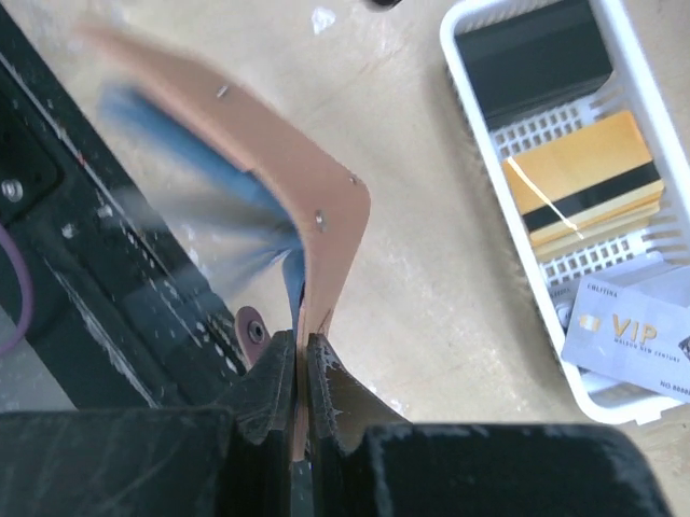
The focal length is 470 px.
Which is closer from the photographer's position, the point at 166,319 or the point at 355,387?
the point at 355,387

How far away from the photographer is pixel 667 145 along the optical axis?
0.945 feet

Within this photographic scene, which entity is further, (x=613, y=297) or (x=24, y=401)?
(x=24, y=401)

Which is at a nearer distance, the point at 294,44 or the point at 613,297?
the point at 613,297

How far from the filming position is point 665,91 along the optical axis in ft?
1.086

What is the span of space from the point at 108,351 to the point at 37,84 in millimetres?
209

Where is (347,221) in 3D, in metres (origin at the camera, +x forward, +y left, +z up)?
(0.162, -0.001, 0.013)

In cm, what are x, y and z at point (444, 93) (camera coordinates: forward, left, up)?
(33.2, -6.9, 11.5)

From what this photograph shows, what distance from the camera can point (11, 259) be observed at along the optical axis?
0.325 meters

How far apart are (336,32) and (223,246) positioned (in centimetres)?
17.2

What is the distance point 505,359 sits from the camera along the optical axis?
1.073 feet

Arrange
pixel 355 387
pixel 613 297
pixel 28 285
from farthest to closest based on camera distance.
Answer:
1. pixel 28 285
2. pixel 613 297
3. pixel 355 387

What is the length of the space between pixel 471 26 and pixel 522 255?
0.483 ft

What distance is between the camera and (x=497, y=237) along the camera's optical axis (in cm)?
32.9

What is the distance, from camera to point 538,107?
1.011 ft

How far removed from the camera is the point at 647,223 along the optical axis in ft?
1.050

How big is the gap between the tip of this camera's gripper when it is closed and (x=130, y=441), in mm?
117

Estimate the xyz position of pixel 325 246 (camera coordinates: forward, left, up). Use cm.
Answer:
(14.0, 0.6, 0.4)

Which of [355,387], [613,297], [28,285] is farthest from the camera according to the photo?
[28,285]

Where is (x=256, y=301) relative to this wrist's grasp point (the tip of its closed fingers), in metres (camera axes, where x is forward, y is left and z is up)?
(0.183, 0.051, -0.002)

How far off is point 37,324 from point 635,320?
39.9 cm

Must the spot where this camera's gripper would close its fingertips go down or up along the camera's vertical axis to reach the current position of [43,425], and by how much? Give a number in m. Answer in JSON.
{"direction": "up", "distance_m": 0.016}

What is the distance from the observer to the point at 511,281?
0.328 meters

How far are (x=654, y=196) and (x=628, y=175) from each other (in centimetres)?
2.1

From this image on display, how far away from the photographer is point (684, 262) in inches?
11.99

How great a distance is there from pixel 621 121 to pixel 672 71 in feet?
0.239

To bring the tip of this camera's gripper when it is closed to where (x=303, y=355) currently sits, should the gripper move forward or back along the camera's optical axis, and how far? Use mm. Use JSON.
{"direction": "back", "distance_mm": 30}
